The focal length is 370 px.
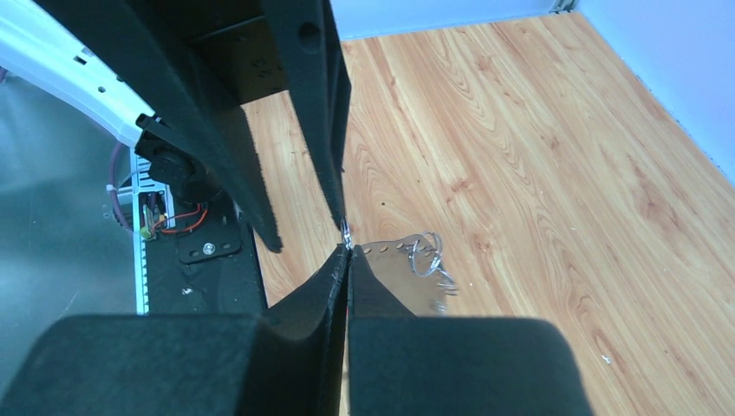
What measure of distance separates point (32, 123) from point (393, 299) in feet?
2.043

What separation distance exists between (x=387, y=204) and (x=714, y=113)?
22.03 inches

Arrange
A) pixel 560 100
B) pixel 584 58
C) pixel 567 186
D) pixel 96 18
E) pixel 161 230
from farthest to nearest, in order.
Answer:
pixel 584 58 > pixel 560 100 > pixel 567 186 > pixel 161 230 > pixel 96 18

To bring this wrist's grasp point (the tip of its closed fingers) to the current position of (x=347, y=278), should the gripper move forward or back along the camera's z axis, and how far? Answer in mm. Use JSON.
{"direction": "back", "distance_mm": 40}

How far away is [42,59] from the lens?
0.985ft

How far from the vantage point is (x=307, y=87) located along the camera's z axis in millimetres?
131

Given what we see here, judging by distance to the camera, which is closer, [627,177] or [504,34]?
[627,177]

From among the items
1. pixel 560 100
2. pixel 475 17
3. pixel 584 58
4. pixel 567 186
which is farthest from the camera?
pixel 475 17

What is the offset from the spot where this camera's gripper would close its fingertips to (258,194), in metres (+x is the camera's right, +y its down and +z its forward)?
(-0.037, -0.024, 0.004)

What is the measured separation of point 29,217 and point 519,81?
72.5cm

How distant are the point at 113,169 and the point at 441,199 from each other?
42.5cm

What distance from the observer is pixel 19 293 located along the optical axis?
0.393 meters

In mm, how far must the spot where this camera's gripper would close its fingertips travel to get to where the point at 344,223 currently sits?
17

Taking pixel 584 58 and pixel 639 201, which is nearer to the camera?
pixel 639 201

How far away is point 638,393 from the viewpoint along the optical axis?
408 millimetres

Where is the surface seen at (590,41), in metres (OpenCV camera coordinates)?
(0.434, -0.316, 0.707)

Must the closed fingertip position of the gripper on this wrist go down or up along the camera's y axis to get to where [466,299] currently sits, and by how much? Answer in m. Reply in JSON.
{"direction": "down", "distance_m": 0.091}

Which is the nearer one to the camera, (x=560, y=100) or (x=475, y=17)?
(x=560, y=100)

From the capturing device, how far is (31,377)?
3.0cm

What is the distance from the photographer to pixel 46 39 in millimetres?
301

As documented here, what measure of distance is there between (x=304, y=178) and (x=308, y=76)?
1.229 feet

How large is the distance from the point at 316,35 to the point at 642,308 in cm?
52.4

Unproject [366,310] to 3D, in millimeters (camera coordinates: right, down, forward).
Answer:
(0, 23, 83)

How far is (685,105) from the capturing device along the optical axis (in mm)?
625

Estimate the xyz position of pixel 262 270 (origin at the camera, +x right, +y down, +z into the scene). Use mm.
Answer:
(-119, 76, 434)

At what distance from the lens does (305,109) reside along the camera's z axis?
13.4cm

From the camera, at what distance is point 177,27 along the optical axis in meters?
0.130
